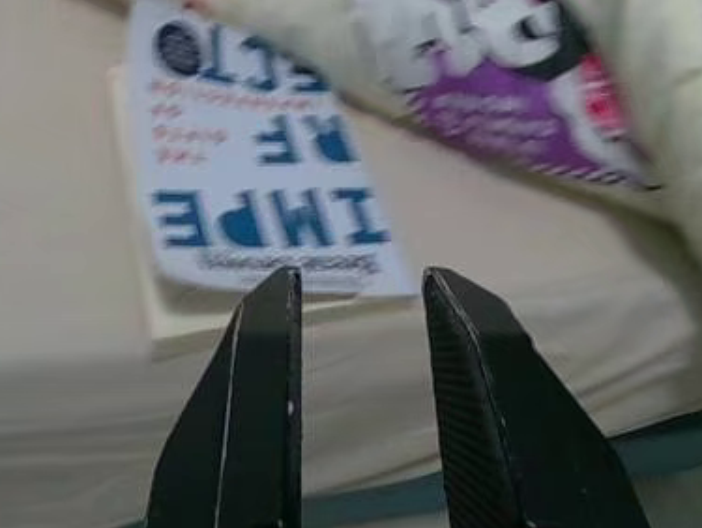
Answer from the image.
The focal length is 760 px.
Query: The book @ 248,175 nearer to the lens than the point at 210,386?
1. Yes 2. No
Result: 2
Query: Tell me the distance between the camera and the point at 257,263.
1. 24 centimeters 2. 42 centimeters
Result: 2
Query: Distance of the point at 120,58 from the lens?
1. 14 centimeters 2. 34 centimeters 3. 53 centimeters 4. 22 centimeters
Result: 3
Query: How far into the scene is the point at 292,418, counting from the camera?
1. 13 centimeters 2. 8 centimeters 3. 5 centimeters 4. 21 centimeters
Result: 2
Query: Does the point at 72,369 lie farther from the camera than the point at 446,167?
1. Yes 2. No
Result: 2
Query: Is the point at 536,14 at less than 100 centimeters from the camera?
1. No 2. Yes
Result: 2
Query: how far away is the book @ 248,175 from the point at 72,369
1. 15 centimeters 2. 32 centimeters
Result: 1
